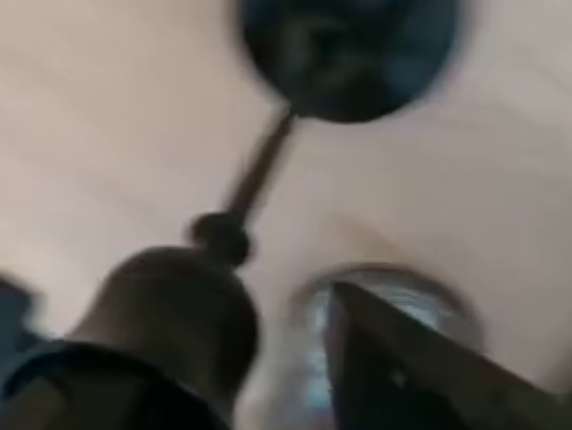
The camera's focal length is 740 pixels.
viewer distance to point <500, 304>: 10.7 inches
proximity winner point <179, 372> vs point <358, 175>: point <179, 372>
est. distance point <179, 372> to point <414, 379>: 0.9 inches
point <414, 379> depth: 3.0 inches
